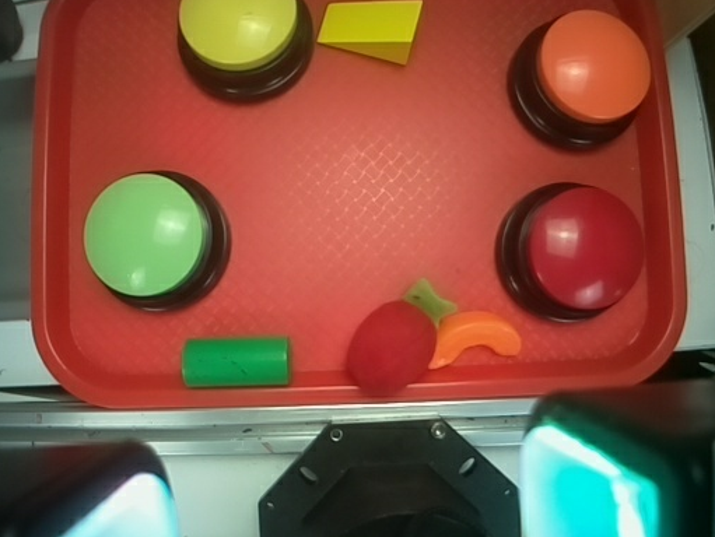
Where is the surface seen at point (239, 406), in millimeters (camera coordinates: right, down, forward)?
(-69, 81, 264)

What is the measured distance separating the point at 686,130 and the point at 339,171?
0.240 m

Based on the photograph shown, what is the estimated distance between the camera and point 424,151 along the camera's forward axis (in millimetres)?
296

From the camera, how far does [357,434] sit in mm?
256

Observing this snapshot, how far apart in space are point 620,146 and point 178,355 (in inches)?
12.36

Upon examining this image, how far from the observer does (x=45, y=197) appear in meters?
0.272

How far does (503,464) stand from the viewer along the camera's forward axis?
273mm

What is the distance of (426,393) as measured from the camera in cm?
26.8

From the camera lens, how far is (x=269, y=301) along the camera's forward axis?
0.927 ft

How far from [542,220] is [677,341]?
12.3 centimetres

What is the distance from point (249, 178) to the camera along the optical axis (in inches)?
11.43

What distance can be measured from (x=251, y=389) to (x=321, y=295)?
7.0 centimetres

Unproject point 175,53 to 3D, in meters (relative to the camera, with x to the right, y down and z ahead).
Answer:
(-0.117, -0.139, 0.298)

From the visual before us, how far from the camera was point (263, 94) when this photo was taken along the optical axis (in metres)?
0.289

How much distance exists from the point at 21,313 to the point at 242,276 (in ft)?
0.497

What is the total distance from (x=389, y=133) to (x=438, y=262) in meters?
0.087

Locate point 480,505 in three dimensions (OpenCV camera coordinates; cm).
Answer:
(7.0, 13.3, 24.9)

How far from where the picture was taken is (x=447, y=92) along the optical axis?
302mm
